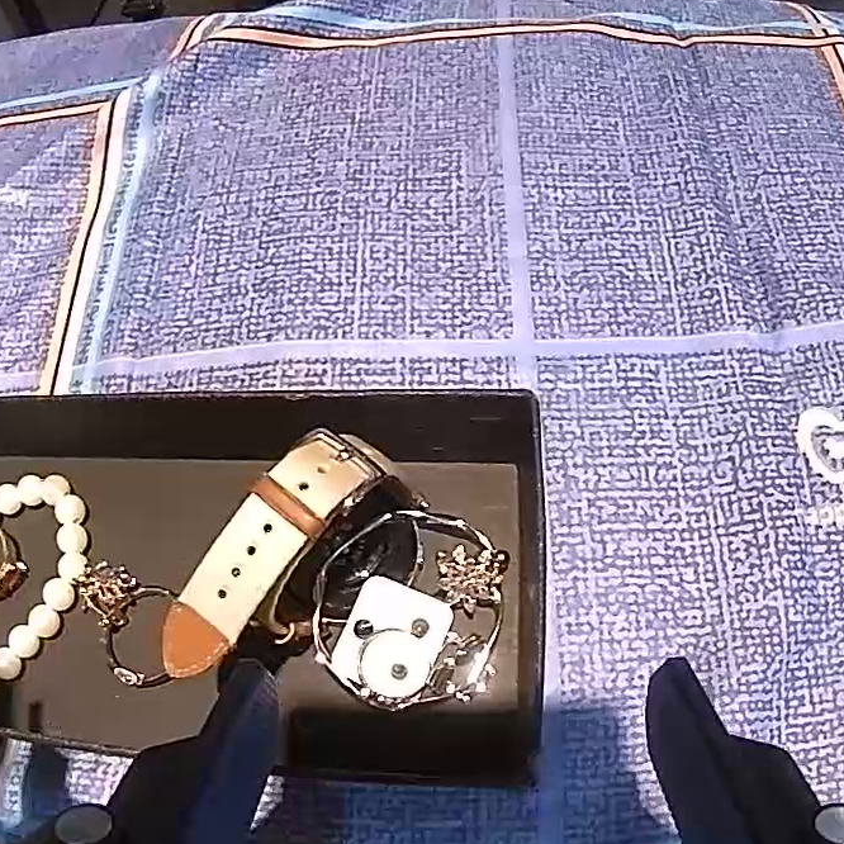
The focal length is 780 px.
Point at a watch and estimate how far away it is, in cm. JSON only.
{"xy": [330, 472], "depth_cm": 17.4}
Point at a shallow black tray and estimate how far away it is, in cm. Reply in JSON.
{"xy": [160, 472], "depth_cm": 23.6}
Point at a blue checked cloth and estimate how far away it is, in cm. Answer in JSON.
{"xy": [766, 249], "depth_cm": 25.9}
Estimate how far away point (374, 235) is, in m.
0.268
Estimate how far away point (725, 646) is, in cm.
20.9
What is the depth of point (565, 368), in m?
0.248
